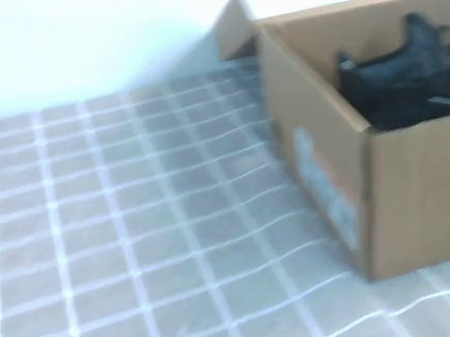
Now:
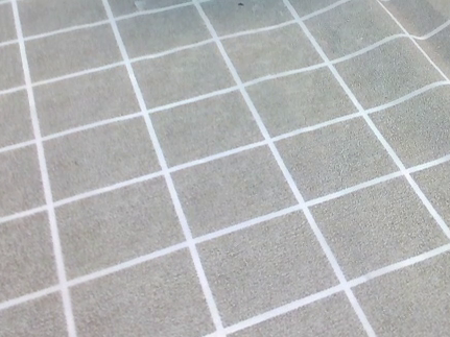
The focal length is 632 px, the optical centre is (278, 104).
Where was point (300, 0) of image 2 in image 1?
[322, 318]
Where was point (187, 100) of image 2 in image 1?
out of view
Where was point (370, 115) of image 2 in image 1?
out of view
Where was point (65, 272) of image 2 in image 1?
out of view
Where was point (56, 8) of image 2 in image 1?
out of view
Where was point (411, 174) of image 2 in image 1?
out of view
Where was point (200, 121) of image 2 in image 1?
out of view
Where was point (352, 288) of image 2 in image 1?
out of view
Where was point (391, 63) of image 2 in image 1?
out of view
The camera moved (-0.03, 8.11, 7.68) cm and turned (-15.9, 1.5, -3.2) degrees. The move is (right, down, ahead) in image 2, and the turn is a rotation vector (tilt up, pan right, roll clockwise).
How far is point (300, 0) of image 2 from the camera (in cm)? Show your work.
Match in image 1: (322, 318)
Lens distortion: small
Corrected for the turn = (322, 318) rotated by (15.9, -1.5, 3.2) degrees = (297, 136)
Parallax in y = 136 - 0 = 136 px
Pixels from centre = 136 - 104 = 32 px
Depth = (focal length * move down - pixels from centre * move ahead) / parallax = (632 * 8.11 - 32 * 7.68) / 136 = (5125.52 - 245.76) / 136 = 4879.76 / 136 = 35.9 cm
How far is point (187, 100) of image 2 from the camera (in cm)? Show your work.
Match in image 1: out of view, so can't triangulate
Depth: about 30.2 cm
